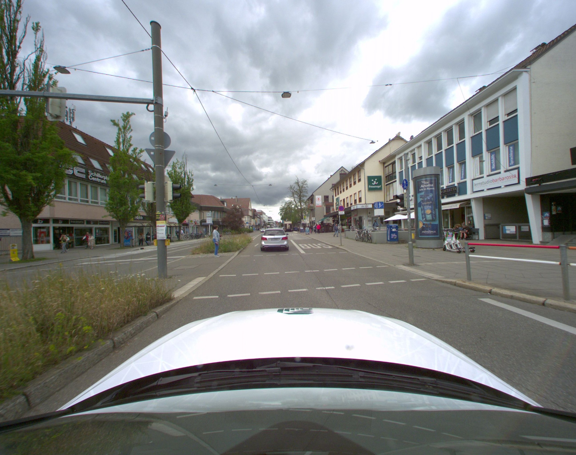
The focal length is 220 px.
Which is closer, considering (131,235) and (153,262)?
(153,262)

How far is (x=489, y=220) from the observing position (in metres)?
16.1

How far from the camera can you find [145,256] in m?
14.0

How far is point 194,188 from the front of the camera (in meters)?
33.8

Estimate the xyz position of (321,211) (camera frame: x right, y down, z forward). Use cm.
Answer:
(798, -394, 5896)

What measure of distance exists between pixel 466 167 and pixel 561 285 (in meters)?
15.0

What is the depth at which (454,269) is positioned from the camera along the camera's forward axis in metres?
7.03

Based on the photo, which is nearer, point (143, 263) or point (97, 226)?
point (143, 263)

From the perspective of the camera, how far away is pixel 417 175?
517 inches

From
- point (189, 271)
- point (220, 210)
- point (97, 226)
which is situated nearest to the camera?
point (189, 271)

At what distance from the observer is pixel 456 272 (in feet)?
21.8

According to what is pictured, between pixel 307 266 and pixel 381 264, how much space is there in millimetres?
2917

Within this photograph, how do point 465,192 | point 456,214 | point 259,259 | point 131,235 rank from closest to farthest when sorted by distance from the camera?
point 259,259 < point 465,192 < point 456,214 < point 131,235

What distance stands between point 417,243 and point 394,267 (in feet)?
22.9

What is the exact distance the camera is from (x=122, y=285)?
336 cm

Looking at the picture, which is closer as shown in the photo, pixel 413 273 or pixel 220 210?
pixel 413 273

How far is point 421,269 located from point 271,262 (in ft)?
18.2

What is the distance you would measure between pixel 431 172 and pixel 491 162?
6.06 m

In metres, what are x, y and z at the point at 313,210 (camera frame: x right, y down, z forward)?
(6.12, -4.67, 62.79)

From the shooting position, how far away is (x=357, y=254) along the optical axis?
1117cm

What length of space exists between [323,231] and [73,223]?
3556 cm

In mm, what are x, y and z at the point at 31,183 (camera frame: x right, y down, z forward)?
(-15492, -2497, 12826)

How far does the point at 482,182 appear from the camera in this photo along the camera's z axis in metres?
15.3
